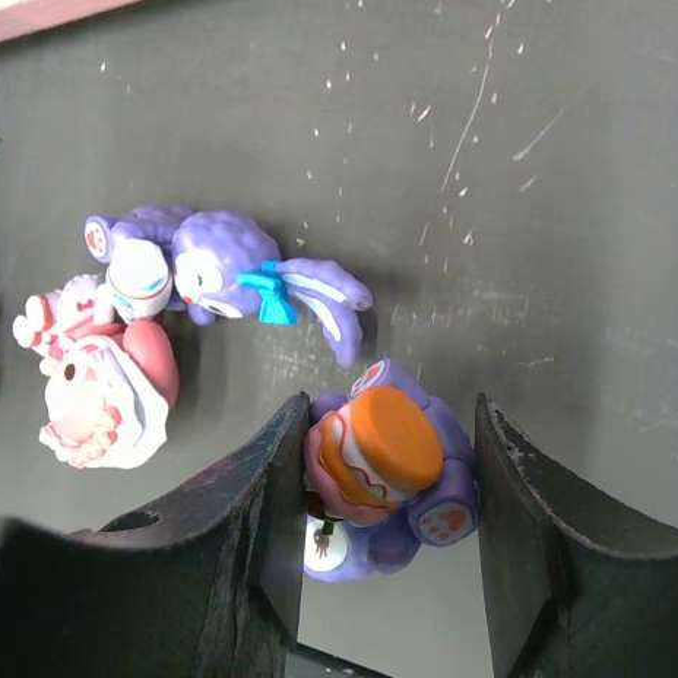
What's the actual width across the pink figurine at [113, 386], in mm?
39 mm
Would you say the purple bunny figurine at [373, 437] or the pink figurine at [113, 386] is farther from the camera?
the pink figurine
